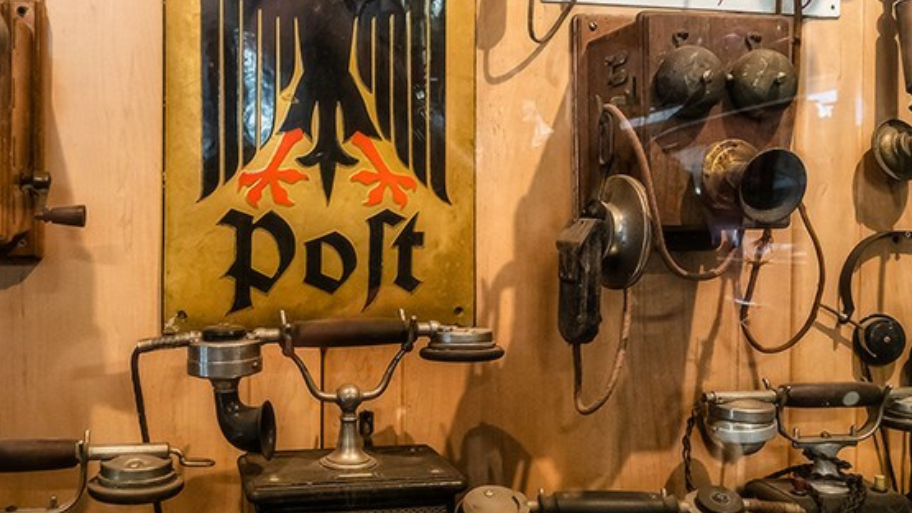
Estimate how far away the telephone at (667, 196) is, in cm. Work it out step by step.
Opposite edges: (592, 17), (592, 414)
Actual size parallel to the image plane ≈ 33.3 cm
Apparent size = 414 − 17 = 397 px
Focal length ≈ 850 px
Distance = focal length × actual size / apparent size = 850 × 33.3 / 397 = 71.3 cm
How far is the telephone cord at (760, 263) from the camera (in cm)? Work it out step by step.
Opposite edges: (806, 205), (758, 355)
Actual size parallel to the image plane ≈ 13.1 cm
Apparent size = √((806 − 758)² + (355 − 205)²) = 157 px
Distance = focal length × actual size / apparent size = 850 × 13.1 / 157 = 70.9 cm
